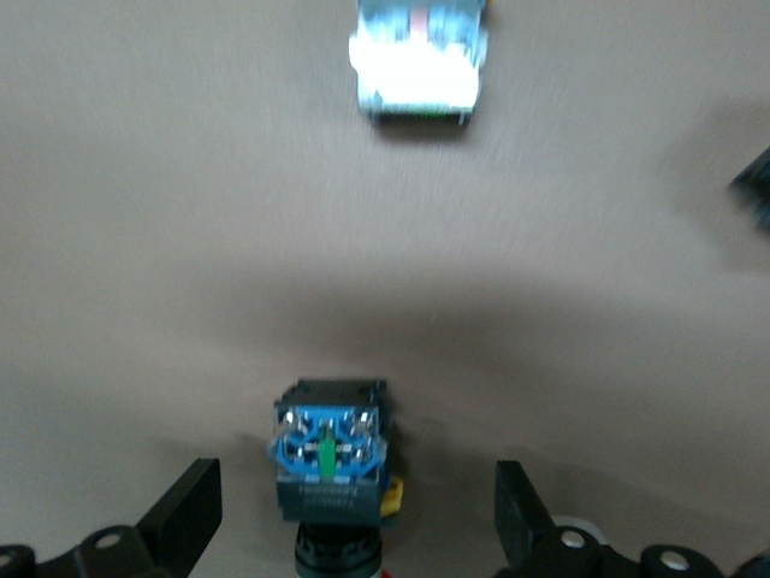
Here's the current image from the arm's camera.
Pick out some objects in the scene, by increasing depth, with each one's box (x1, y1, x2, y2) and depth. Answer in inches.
1. black plastic part: [277, 479, 383, 526], 5.5 in
2. black plastic part: [295, 524, 383, 578], 5.7 in
3. black plastic part: [274, 379, 389, 426], 6.0 in

